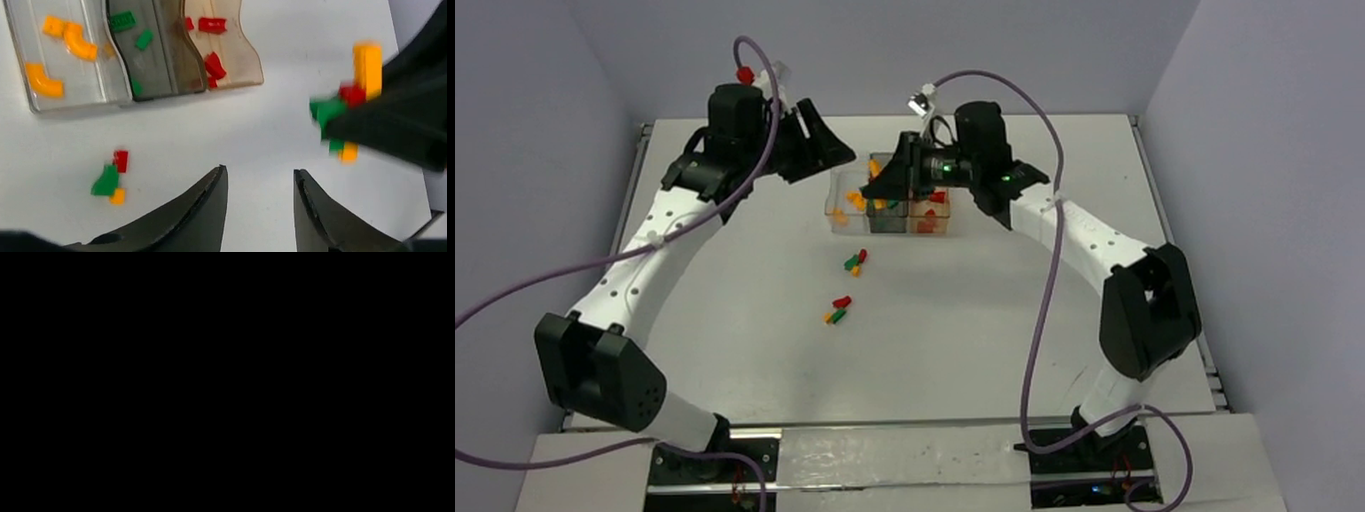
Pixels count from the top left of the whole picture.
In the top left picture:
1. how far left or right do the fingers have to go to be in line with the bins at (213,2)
77 mm left
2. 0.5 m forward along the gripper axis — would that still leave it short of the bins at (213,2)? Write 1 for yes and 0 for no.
0
